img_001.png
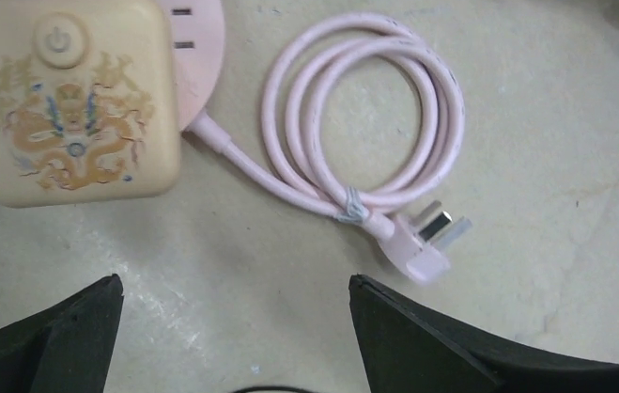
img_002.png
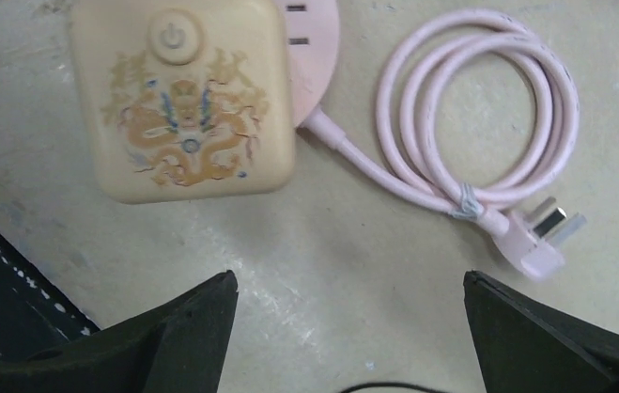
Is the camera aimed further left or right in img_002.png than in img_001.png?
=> left
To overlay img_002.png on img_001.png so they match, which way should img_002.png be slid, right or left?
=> left
